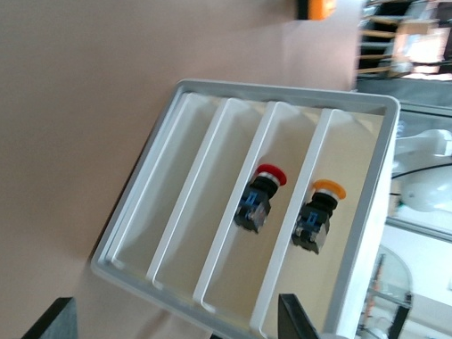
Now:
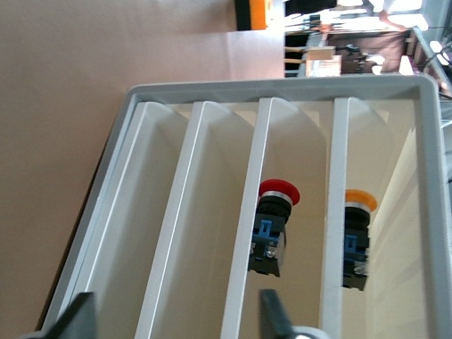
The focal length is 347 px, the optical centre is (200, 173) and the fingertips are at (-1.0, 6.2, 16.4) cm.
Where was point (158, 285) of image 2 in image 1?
[174, 225]
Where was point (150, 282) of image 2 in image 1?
[169, 223]
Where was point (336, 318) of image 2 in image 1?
[279, 264]
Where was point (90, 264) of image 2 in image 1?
[136, 202]
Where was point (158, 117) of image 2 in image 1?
[198, 104]
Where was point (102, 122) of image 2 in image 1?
[156, 104]
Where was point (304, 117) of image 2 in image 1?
[305, 118]
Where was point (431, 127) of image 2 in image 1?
[383, 140]
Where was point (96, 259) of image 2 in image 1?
[140, 198]
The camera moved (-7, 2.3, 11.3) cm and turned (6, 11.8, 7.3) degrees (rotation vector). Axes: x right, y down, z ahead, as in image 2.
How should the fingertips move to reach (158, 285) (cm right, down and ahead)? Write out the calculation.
In image 1: (174, 225)
Lens distortion: small
Corrected for the turn = (174, 225) rotated by (-6, -11.8, -7.3) degrees = (108, 273)
Parallax in x = 108 − 158 = -50 px
Pixels from centre = 108 − 200 = -92 px
Depth = (focal length × move right − pixels from centre × move ahead) / parallax = (347 × (-7) − (-92) × 11.3) / (-50) = (-2429 − (-1039.6)) / (-50) = -1389.4 / (-50) = 27.8 cm
Right of the camera = (x − centre x) × depth / focal length = (158 − 200) × 27.8 / 347 = -3.4 cm
Down from the camera = (y − centre y) × depth / focal length = (285 − 173) × 27.8 / 347 = 9.0 cm
From the fingertips = (right, down, depth) − fingertips = (-3.4, 9.0, 27.8) − (-1.0, 6.2, 16.4) = (-2.4, 2.8, 11.4) cm
Between the fingers? no
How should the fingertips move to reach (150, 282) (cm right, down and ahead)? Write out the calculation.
In image 1: (169, 223)
Lens distortion: small
Corrected for the turn = (169, 223) rotated by (-6, -11.8, -7.3) degrees = (103, 272)
Parallax in x = 103 − 150 = -47 px
Pixels from centre = 103 − 200 = -97 px
Depth = (focal length × move right − pixels from centre × move ahead) / parallax = (347 × (-7) − (-97) × 11.3) / (-47) = (-2429 − (-1096.1)) / (-47) = -1332.9 / (-47) = 28.4 cm
Right of the camera = (x − centre x) × depth / focal length = (150 − 200) × 28.4 / 347 = -4.1 cm
Down from the camera = (y − centre y) × depth / focal length = (282 − 173) × 28.4 / 347 = 8.9 cm
From the fingertips = (right, down, depth) − fingertips = (-4.1, 8.9, 28.4) − (-1.0, 6.2, 16.4) = (-3.1, 2.7, 12.0) cm
Between the fingers? no
